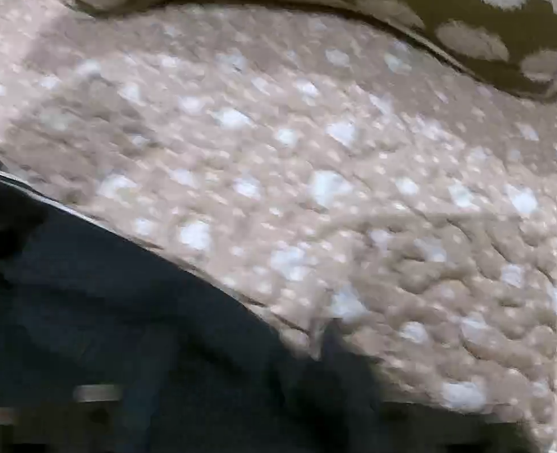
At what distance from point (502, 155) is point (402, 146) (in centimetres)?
5.8

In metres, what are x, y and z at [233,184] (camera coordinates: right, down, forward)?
(-0.018, -0.017, 0.144)

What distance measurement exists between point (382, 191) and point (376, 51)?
99 millimetres

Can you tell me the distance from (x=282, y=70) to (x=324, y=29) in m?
0.05

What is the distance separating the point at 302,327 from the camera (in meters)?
0.12

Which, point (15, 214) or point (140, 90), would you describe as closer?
point (15, 214)

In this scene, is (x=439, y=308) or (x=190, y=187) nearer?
(x=439, y=308)

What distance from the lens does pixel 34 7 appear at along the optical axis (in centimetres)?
26.8

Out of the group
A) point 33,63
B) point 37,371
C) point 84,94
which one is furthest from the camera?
point 33,63

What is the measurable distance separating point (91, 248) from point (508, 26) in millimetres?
228

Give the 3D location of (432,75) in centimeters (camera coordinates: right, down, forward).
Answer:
(9.1, -8.7, 17.7)

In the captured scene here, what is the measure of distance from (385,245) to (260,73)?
11.2 cm

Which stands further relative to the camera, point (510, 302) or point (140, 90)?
point (140, 90)

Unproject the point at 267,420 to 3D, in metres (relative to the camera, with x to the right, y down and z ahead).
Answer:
(-0.002, 0.060, 0.098)

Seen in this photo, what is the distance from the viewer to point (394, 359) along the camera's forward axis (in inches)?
4.35

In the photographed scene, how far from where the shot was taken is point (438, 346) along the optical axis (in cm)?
11.1

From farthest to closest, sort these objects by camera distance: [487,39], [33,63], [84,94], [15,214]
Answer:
[33,63], [84,94], [487,39], [15,214]

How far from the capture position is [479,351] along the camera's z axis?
109 mm

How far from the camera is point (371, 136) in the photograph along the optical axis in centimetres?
15.5

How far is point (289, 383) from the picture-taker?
0.10 meters

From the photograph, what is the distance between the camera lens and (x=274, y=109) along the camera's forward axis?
0.16 metres

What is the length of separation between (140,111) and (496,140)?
0.612 ft

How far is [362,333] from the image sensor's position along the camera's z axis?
4.55 inches
